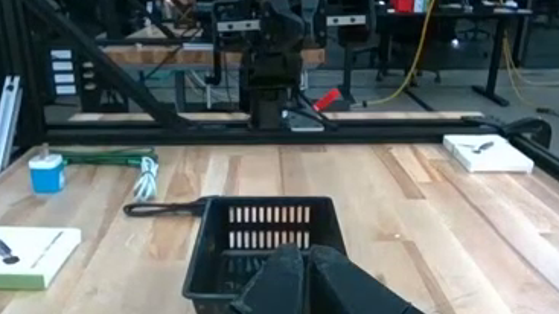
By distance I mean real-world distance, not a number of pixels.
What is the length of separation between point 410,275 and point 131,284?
0.24 m

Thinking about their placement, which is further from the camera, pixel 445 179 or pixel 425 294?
pixel 445 179

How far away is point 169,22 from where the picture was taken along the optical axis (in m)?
1.95

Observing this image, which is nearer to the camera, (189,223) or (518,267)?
(518,267)

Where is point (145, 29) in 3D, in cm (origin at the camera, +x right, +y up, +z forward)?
(-51.0, 48.2, 190.3)

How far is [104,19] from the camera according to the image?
1973 mm

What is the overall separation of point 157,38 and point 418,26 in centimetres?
284.1

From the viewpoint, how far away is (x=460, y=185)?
61.7 centimetres

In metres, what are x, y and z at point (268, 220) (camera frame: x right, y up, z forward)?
(-0.010, -0.058, 0.452)

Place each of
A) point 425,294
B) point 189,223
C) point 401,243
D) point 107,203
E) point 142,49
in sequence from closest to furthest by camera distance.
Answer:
1. point 425,294
2. point 401,243
3. point 189,223
4. point 107,203
5. point 142,49

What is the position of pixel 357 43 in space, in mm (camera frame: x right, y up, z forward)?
(93, 135, 606)

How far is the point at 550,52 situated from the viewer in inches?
179.26

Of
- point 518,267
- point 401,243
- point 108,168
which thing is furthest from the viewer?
point 108,168

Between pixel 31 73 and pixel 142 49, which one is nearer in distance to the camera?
pixel 31 73

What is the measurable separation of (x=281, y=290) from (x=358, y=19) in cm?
55.0

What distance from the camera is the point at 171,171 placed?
652mm

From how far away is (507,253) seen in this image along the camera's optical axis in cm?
46.4

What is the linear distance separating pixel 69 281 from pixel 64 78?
1.53 metres

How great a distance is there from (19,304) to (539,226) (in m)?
0.50

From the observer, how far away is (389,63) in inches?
185.61

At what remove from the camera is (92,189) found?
596 millimetres

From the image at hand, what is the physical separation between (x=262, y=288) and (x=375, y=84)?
15.468ft

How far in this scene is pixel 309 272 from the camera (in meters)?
0.09
